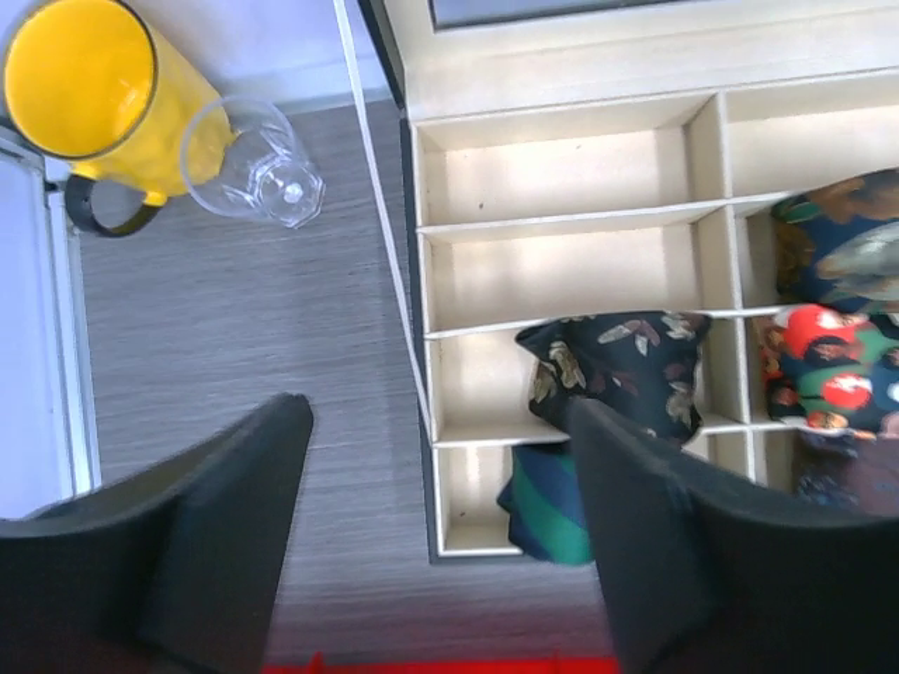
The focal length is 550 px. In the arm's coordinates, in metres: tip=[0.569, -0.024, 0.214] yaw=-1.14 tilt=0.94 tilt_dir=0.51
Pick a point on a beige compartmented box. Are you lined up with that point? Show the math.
Beige compartmented box: at (572, 195)
Where the gripper would land, going straight down: (476, 389)
Gap right in the image ≈ 0.058 m
Gap up in the image ≈ 0.116 m
Image right, in the arm's axes = (cos(yaw), sin(yaw)) = (cos(-1.14), sin(-1.14)) = (0.418, -0.909)
Image up, in the arm's axes = (-sin(yaw), cos(yaw)) = (0.909, 0.418)
Move = gap right * image right + gap up * image up = 0.058 * (0.418, -0.909) + 0.116 * (0.909, 0.418) = (0.130, -0.004) m
Goal = tip + move = (0.569, -0.024) + (0.130, -0.004) = (0.699, -0.028) m
Length of the move = sqrt(0.130^2 + (-0.004)^2) = 0.130 m
Lined up (within 0.02 m)? 0.130 >= 0.02, so no
